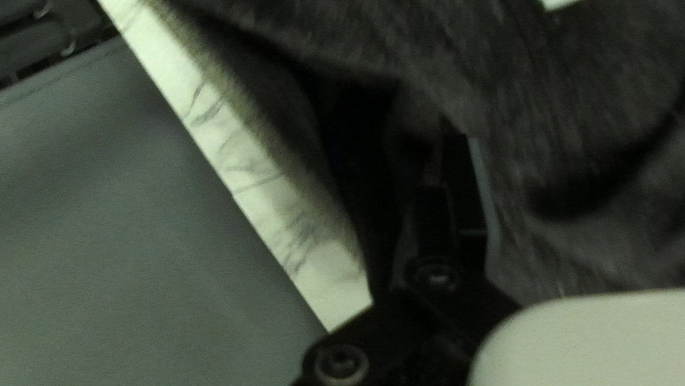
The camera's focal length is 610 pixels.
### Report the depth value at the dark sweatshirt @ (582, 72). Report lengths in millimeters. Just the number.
149

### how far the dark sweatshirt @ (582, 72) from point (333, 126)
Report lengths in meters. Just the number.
0.079

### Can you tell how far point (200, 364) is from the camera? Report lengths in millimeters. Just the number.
357

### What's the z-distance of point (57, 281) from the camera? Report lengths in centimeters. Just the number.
31.6

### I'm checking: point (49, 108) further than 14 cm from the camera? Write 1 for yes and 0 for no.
1

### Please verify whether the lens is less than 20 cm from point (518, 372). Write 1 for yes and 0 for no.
1

